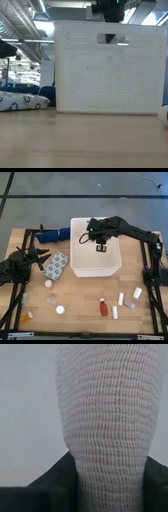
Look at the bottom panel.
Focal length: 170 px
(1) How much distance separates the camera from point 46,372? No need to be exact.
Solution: Close to 31 cm.
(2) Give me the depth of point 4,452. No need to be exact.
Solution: Point 4,452 sits about 29 cm away.
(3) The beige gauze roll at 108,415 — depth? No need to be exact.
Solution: That's 7 cm.
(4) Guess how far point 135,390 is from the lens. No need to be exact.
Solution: It's roughly 7 cm from the lens.
